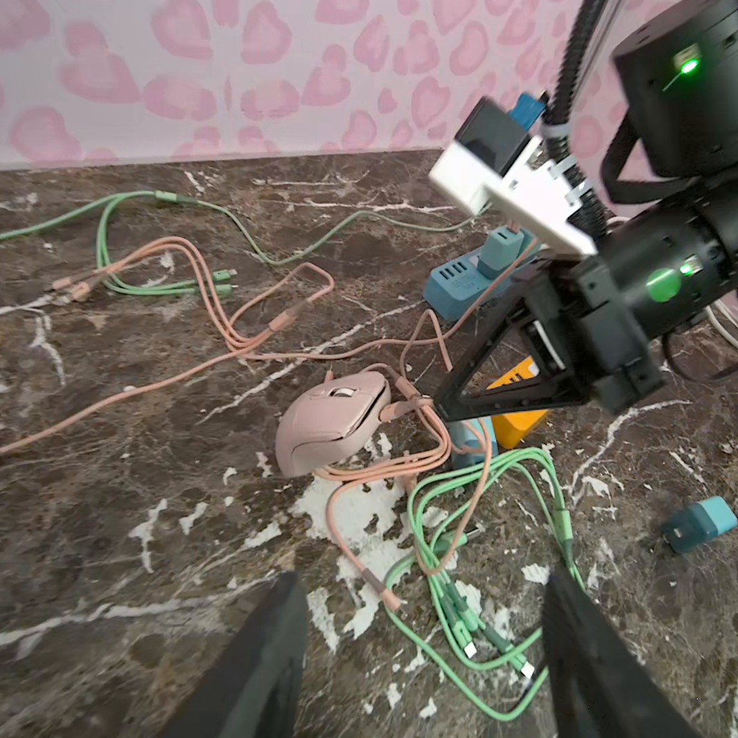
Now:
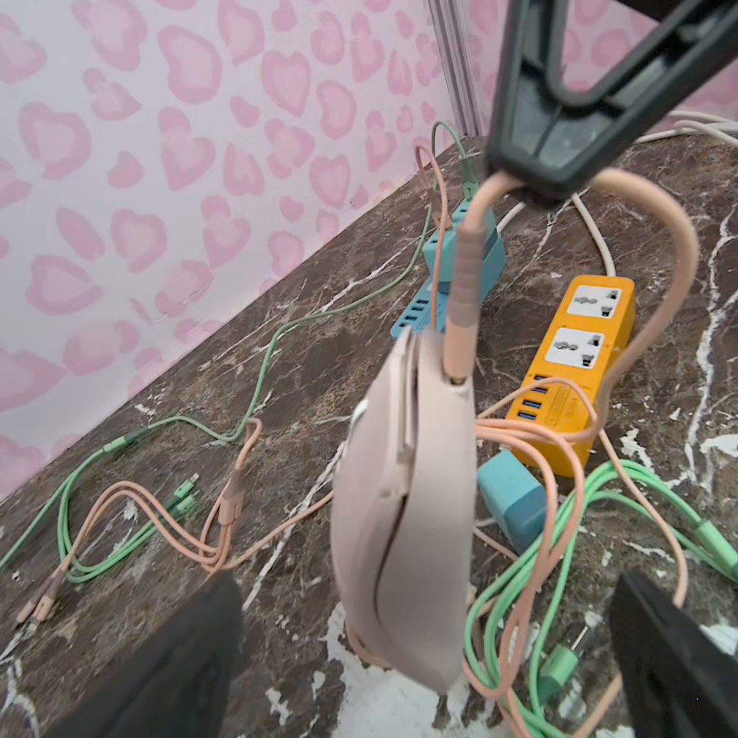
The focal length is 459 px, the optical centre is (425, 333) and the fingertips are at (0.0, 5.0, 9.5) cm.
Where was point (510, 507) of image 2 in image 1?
[464, 442]
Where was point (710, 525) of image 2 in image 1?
[567, 513]
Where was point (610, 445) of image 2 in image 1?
[534, 443]
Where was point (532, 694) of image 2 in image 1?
[431, 544]
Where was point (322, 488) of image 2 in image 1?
[334, 347]
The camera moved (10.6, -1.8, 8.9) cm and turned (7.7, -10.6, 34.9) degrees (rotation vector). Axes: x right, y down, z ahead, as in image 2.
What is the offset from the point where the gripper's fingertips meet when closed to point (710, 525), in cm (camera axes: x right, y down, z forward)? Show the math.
In image 1: (567, 513)
Lens distortion: small, but non-square pixels can throw off triangulation
Depth by eye ≈ 23.9 cm
Right of the camera ≈ 14.9 cm
Down from the camera ≈ 9.4 cm
Offset = (right, down, depth) − fingertips = (14.9, 9.4, 23.9) − (0.0, 5.0, 9.5) = (14.9, 4.4, 14.4) cm
Would closing now pinch that exact spot? no
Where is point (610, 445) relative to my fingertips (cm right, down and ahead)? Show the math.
In image 1: (534, 443)
Lens distortion: small, but non-square pixels can throw off triangulation
Depth by eye ≈ 28.9 cm
Right of the camera ≈ 11.6 cm
Down from the camera ≈ 6.7 cm
Offset = (right, down, depth) − fingertips = (11.6, 6.7, 28.9) − (0.0, 5.0, 9.5) = (11.6, 1.7, 19.4) cm
Would closing now pinch that exact spot? no
